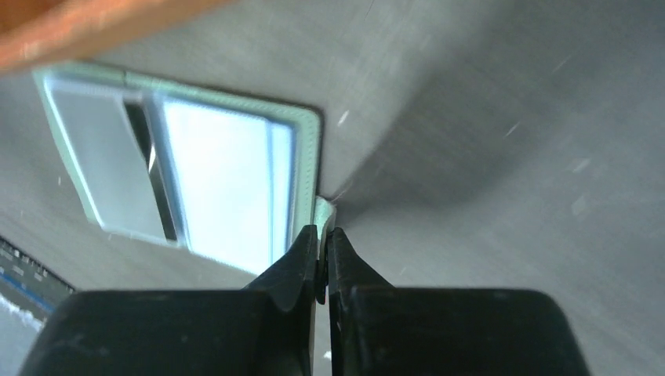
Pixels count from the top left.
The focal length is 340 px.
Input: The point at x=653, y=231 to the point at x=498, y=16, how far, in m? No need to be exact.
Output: Best guess: 0.09 m.
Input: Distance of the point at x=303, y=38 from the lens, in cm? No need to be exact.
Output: Its depth is about 13 cm.
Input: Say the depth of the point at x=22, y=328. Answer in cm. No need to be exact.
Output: 40 cm or so.
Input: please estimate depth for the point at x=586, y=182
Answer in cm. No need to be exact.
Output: The depth is 12 cm.
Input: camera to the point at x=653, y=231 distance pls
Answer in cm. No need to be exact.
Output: Depth: 12 cm.
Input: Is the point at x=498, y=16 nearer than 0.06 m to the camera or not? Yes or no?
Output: No
